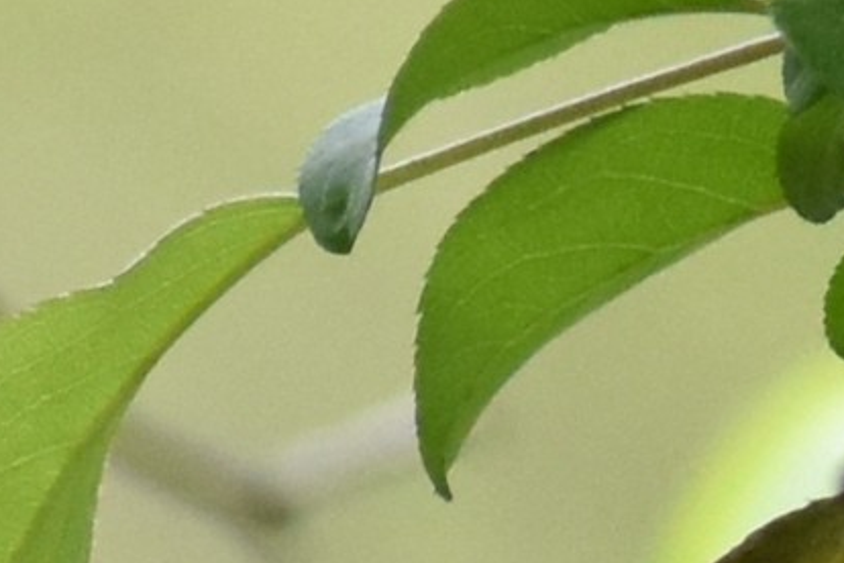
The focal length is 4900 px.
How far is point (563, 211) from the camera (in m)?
0.38
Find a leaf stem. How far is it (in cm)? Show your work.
Pixel: (582, 107)
Opposite edges: (376, 180), (783, 39)
Size in the image = √((783 − 376)² + (180 − 39)²) = 431 px
Real size ≈ 3.3 cm
Distance = focal length × real size ÷ size in the image = 4900 × 3.3 ÷ 431 = 37.5 cm
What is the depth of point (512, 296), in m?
0.38
